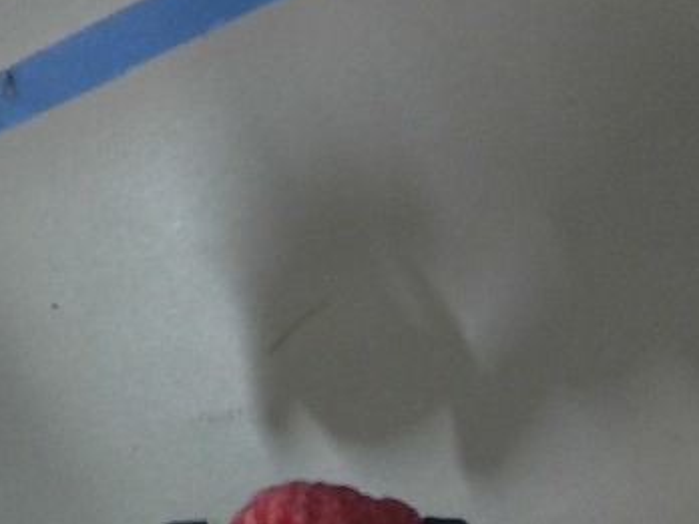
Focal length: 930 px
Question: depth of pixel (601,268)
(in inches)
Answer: ~6.5 in

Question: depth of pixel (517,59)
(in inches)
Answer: ~6.1 in

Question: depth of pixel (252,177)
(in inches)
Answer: ~6.5 in

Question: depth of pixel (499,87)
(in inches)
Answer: ~6.2 in

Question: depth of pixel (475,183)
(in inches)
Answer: ~6.4 in

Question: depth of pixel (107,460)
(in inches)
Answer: ~7.3 in

